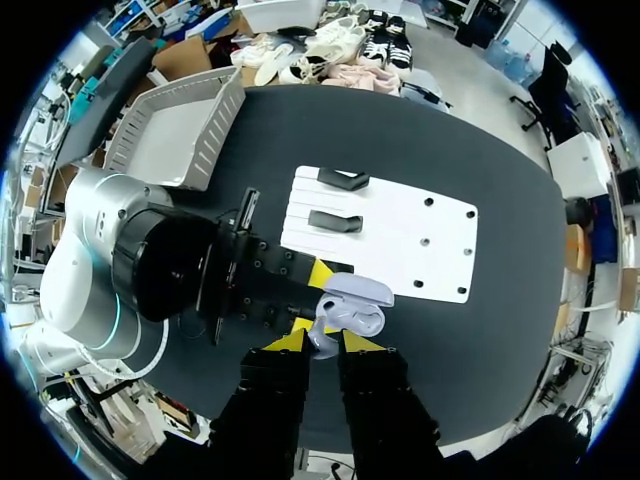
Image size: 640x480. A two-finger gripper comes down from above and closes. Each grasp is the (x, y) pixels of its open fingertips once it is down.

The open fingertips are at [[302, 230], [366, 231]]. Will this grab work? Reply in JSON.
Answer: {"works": true}

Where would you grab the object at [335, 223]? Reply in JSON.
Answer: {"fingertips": [[332, 239], [337, 209]]}

